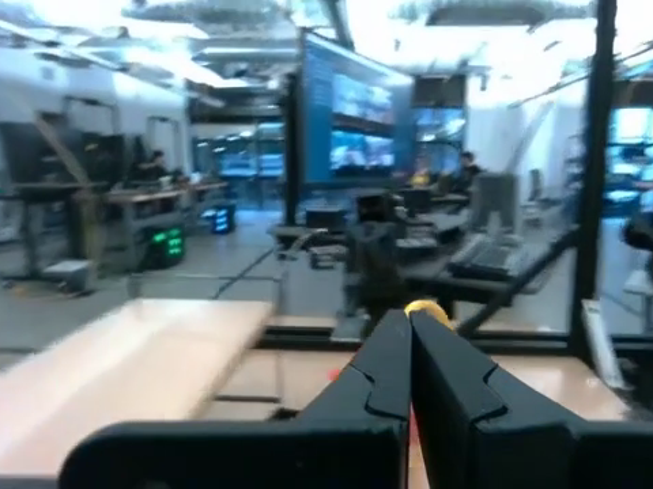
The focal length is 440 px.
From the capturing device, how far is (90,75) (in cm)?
431.0

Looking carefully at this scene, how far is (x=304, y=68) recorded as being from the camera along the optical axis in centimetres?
115.9

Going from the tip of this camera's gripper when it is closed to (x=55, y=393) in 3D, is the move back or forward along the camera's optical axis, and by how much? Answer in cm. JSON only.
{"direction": "forward", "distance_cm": 26.9}

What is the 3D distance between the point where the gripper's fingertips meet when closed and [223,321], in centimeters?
46.0

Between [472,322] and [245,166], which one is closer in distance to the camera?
[472,322]

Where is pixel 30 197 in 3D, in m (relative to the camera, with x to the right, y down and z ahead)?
(-2.224, -0.353, 3.502)

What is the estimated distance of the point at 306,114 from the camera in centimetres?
118.4

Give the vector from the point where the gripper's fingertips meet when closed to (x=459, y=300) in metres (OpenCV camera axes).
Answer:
(0.307, 0.118, 0.948)

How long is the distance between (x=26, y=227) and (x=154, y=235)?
3.053 feet

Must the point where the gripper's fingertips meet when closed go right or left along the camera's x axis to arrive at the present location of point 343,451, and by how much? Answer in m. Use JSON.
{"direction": "left", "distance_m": 0.018}

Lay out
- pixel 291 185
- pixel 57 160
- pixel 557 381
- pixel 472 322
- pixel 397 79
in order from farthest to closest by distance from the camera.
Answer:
pixel 57 160, pixel 397 79, pixel 291 185, pixel 472 322, pixel 557 381

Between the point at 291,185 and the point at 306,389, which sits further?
the point at 291,185

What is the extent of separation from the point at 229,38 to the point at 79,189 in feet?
6.877

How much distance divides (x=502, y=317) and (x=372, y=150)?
753 millimetres

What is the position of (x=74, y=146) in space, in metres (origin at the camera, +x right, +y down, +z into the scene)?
(-2.068, -0.812, 3.799)

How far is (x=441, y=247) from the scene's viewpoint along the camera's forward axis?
1.367m

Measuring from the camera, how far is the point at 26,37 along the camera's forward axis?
13.463ft

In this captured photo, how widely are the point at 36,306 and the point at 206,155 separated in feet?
6.780

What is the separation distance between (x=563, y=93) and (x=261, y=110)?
292.0cm

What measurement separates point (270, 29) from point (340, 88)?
11.538 feet

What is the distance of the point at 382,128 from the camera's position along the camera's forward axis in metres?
1.518

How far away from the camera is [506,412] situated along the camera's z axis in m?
0.058

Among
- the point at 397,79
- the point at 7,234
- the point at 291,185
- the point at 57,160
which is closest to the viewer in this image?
the point at 291,185

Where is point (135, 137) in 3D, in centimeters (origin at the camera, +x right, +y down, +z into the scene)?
(-183.7, -103.2, 442.2)

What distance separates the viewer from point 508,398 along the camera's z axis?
0.062m

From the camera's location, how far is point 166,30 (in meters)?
4.428

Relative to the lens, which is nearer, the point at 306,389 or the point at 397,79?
the point at 306,389
